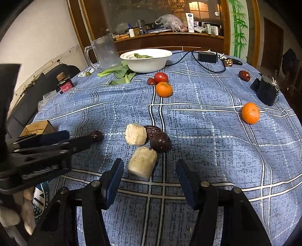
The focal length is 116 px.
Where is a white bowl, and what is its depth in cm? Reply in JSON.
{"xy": [146, 60], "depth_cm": 24.9}
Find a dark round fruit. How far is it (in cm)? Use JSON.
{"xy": [160, 142], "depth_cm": 13.3}
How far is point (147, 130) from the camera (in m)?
0.150
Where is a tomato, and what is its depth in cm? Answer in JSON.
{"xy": [161, 77], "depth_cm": 23.4}
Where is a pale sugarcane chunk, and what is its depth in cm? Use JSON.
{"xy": [142, 164], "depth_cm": 11.5}
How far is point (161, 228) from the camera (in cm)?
8.6
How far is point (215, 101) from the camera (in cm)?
18.7
